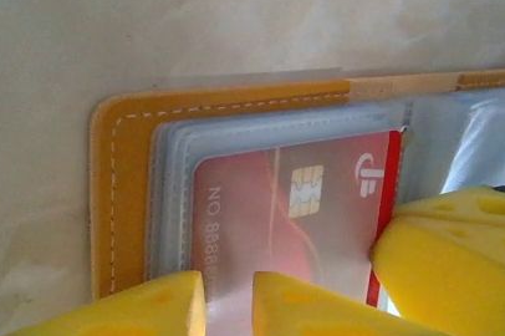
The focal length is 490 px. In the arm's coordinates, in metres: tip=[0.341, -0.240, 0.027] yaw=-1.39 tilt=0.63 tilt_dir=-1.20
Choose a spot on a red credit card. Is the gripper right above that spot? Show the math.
Red credit card: pixel (292, 212)
Spot straight below the gripper: (214, 283)
Error right in the picture ≈ 0.019 m
Error up in the picture ≈ 0.011 m
Picture right, in the arm's axes = (cos(yaw), sin(yaw)) = (cos(-1.39), sin(-1.39)) = (0.180, -0.984)
Picture up, in the arm's axes = (-sin(yaw), cos(yaw)) = (0.984, 0.180)
Move = error right * picture right + error up * picture up = 0.019 * (0.180, -0.984) + 0.011 * (0.984, 0.180) = (0.014, -0.017) m
Target = tip + move = (0.341, -0.240) + (0.014, -0.017) = (0.355, -0.257) m
Distance to move = sqrt(0.014^2 + (-0.017)^2) = 0.022 m
Lined up (within 0.02 m)? 0.022 >= 0.02, so no
